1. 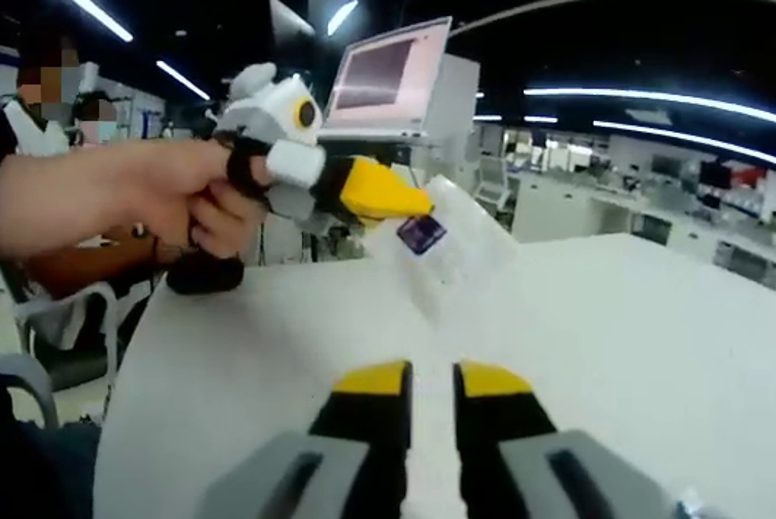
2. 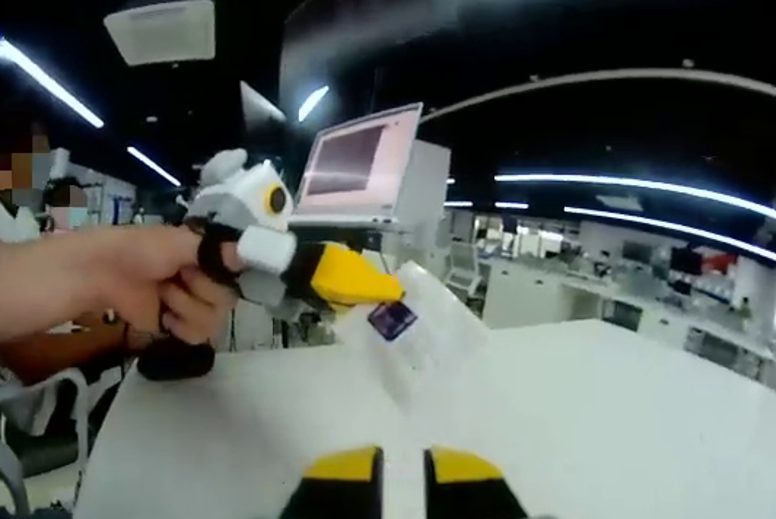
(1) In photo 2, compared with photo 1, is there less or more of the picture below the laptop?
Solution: less
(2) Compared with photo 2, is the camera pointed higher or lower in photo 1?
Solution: lower
